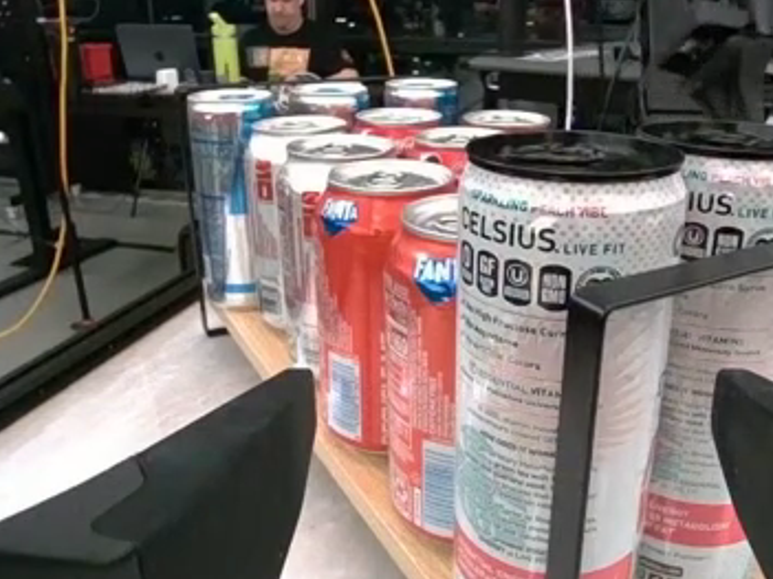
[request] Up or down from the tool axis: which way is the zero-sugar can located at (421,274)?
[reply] down
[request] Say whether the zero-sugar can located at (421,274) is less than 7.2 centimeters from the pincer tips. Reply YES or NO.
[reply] NO
